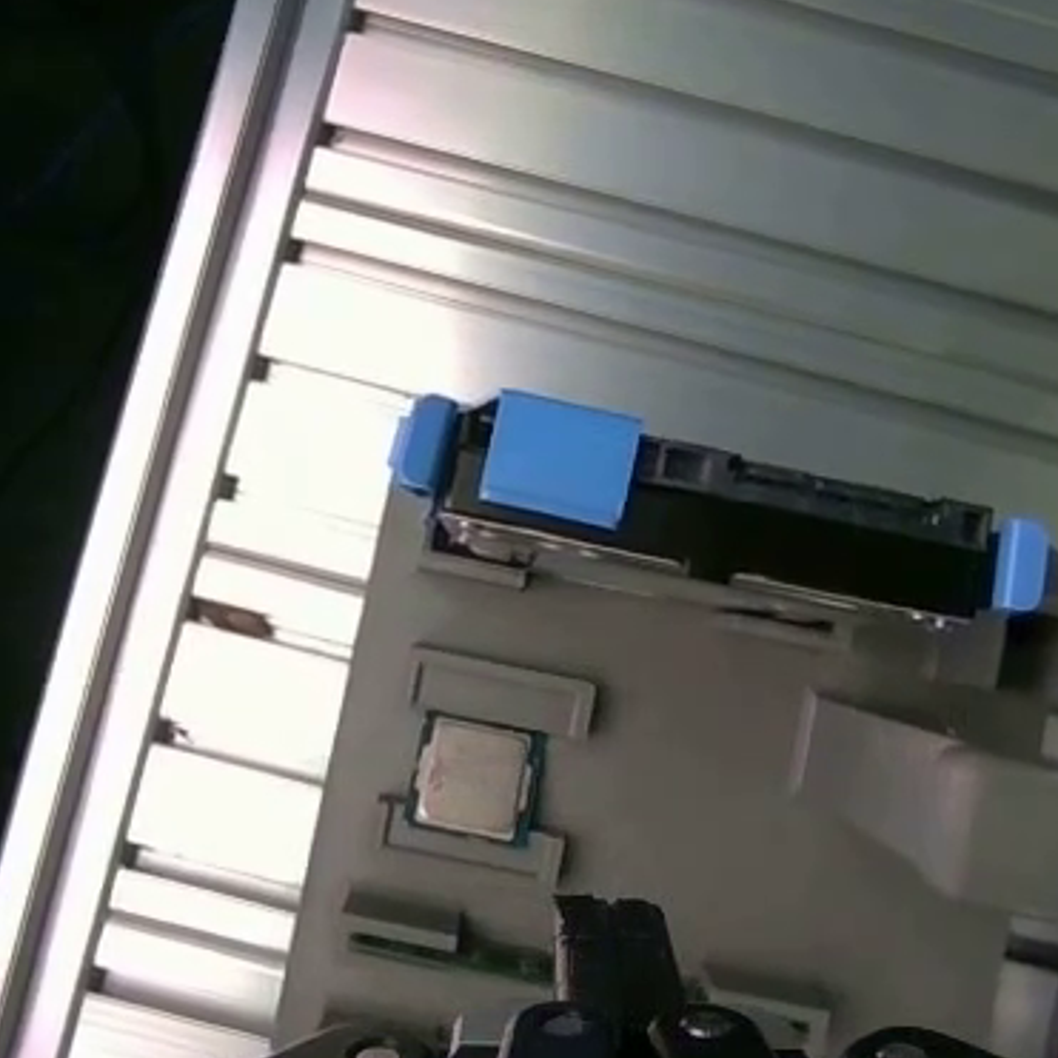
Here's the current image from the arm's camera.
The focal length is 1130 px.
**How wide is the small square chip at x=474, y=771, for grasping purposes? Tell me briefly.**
3.5 centimeters wide.

